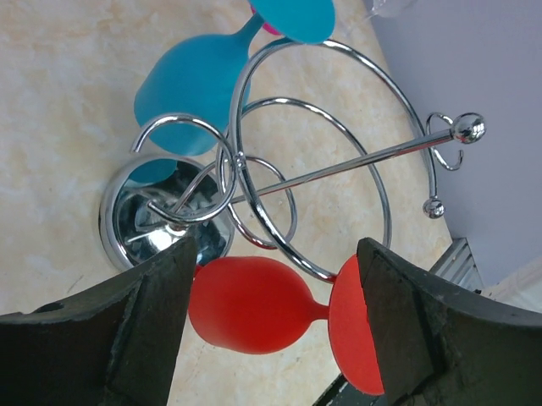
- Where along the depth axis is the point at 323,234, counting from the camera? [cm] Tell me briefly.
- In this image, the depth of the point at 323,234 is roughly 51.0 cm.
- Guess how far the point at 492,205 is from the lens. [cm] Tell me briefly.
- Seen from the camera, the point at 492,205 lies at a depth of 74.3 cm.
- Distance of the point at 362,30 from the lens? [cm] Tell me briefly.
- The estimated depth of the point at 362,30 from the camera is 70.6 cm.
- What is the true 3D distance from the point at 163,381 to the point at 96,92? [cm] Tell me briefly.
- Measured point to point, the point at 163,381 and the point at 96,92 are 32.8 cm apart.
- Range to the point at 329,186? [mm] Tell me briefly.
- Relative to the camera, the point at 329,186 sits at a depth of 542 mm.
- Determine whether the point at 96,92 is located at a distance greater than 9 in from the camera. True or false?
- True.
